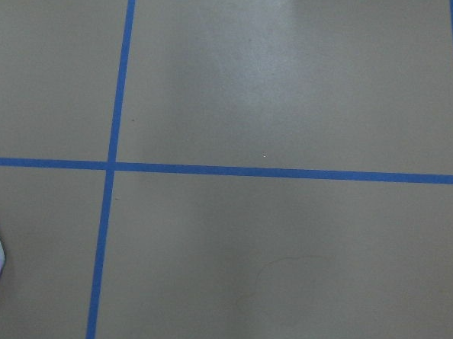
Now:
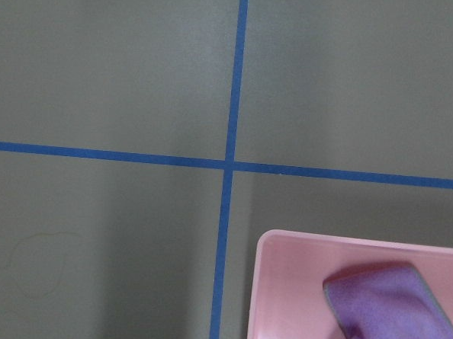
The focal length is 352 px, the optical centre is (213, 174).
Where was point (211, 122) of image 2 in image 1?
[445, 138]
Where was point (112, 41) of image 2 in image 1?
[330, 63]
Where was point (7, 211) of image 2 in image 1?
[244, 236]
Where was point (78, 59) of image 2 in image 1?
[298, 82]
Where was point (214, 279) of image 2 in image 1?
out of view
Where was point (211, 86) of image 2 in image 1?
[439, 102]
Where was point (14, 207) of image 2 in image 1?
[252, 232]
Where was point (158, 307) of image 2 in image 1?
[421, 331]
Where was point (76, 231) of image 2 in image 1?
[321, 254]
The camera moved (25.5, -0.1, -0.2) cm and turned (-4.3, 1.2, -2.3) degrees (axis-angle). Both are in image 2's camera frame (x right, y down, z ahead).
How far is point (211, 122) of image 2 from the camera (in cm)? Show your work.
Same point in image 1: (445, 138)
Lens distortion: small
Corrected for the turn = (445, 138) rotated by (4.3, -1.2, 2.3) degrees = (438, 121)
Shift in x = 438 - 211 = 227 px
Pixels from centre = 438 - 213 = 225 px
Depth = (focal length * move right - pixels from centre * move ahead) / shift = (352 * 25.5 - 225 * (-0.2)) / 227 = (8976 - (-45)) / 227 = 9021 / 227 = 39.7 cm
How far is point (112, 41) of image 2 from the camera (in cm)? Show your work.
Same point in image 1: (330, 63)
Lens distortion: small
Corrected for the turn = (330, 63) rotated by (4.3, -1.2, 2.3) degrees = (330, 39)
Shift in x = 330 - 112 = 218 px
Pixels from centre = 330 - 213 = 117 px
Depth = (focal length * move right - pixels from centre * move ahead) / shift = (352 * 25.5 - 117 * (-0.2)) / 218 = (8976 - (-23.4)) / 218 = 8999.4 / 218 = 41.3 cm
